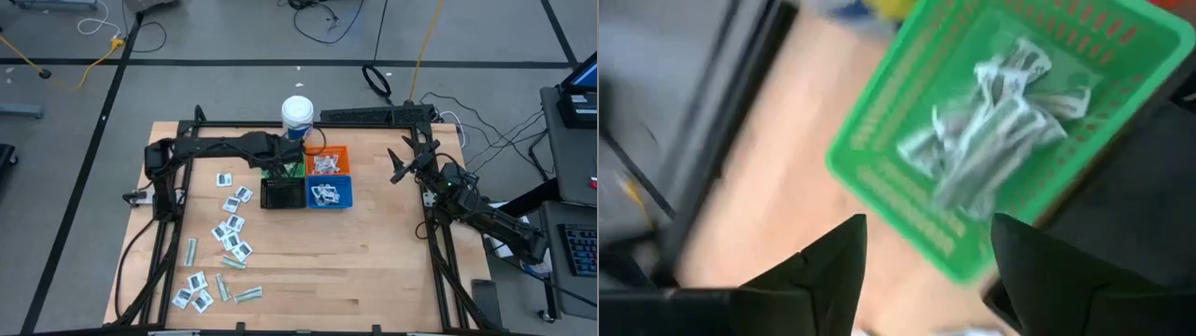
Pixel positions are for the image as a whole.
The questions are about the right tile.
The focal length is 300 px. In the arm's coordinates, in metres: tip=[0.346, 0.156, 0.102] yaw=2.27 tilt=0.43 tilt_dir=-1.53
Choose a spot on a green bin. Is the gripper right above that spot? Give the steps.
Green bin: pixel (878, 177)
Where the gripper would land: (967, 187)
Offset right in the picture ~ -0.056 m
Offset up in the picture ~ 0.007 m
Picture right, in the arm's axes = (cos(yaw), sin(yaw)) = (cos(2.27), sin(2.27)) = (-0.644, 0.765)
Picture up, in the arm's axes = (-sin(yaw), cos(yaw)) = (-0.765, -0.644)
Move = offset right * picture right + offset up * picture up = -0.056 * (-0.644, 0.765) + 0.007 * (-0.765, -0.644) = (0.031, -0.047) m
Target = tip + move = (0.346, 0.156) + (0.031, -0.047) = (0.377, 0.109) m
Length of the move = sqrt(0.031**2 + (-0.047)**2) = 0.056 m
Lined up (within 0.02 m)? 0.056 >= 0.02, so no
